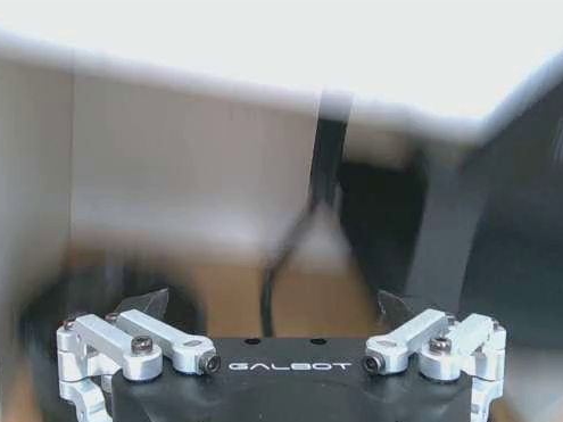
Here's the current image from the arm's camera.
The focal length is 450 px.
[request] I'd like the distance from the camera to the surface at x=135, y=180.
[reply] Its depth is about 87.9 cm.
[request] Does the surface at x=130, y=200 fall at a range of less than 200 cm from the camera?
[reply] yes
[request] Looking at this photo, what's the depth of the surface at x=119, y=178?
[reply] Roughly 87.0 cm.
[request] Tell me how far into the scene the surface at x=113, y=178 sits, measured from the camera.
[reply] I'd estimate 86.7 cm.
